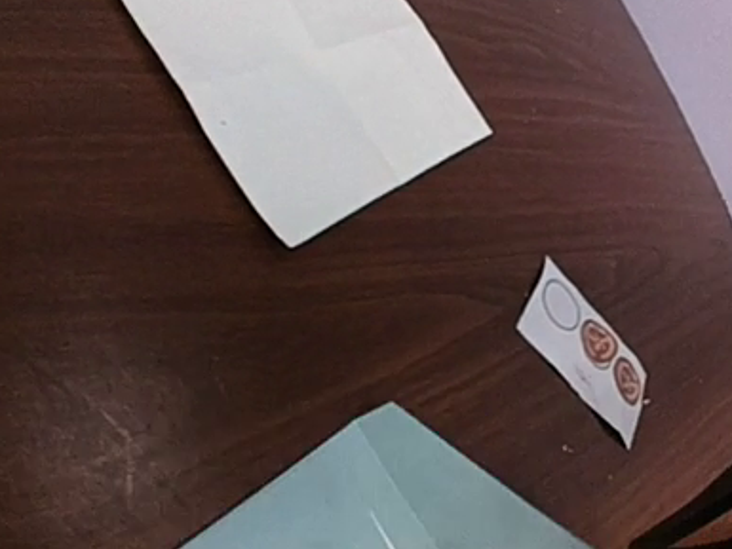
the small white sticker strip seen at column 586, row 350 z-depth	365 millimetres
pixel column 284, row 50 camera distance	310 millimetres
shallower of pixel column 447, row 101 and pixel column 251, row 327	Pixel column 251, row 327
depth at pixel column 423, row 54	381 millimetres
pixel column 611, row 105 camera range	545 millimetres
camera depth of pixel column 634, row 333	416 millimetres
measured depth of pixel column 611, row 196	471 millimetres
3D distance between pixel column 634, row 333 and pixel column 284, row 50	295 millimetres
